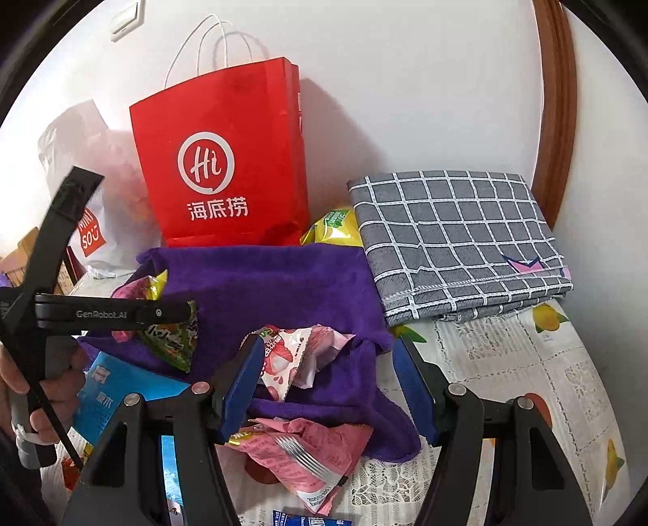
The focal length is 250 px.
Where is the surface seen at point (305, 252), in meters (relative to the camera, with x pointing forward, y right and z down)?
(0.312, -0.029, -0.029)

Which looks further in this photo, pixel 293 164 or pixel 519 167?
pixel 519 167

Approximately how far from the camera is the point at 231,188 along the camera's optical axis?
11.05 inches

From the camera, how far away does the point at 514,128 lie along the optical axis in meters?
0.298

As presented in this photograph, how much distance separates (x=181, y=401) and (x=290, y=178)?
26.6cm

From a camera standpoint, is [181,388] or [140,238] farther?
[140,238]

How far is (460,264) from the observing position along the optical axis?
27.2 centimetres

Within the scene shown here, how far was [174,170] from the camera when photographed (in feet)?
0.858

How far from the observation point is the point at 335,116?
0.323 meters

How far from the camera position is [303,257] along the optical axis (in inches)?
12.33

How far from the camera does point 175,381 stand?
14.1cm

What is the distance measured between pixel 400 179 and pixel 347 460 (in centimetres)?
34.9

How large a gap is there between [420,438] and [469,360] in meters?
0.096

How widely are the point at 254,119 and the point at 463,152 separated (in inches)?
13.08

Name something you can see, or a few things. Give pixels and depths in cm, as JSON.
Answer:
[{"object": "tall red paper carrier bag", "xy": [221, 162], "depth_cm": 25.9}]

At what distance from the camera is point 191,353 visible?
0.214 meters

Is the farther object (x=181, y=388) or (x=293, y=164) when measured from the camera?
(x=293, y=164)

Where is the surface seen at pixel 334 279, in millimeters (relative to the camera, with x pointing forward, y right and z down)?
(293, 6, 4)
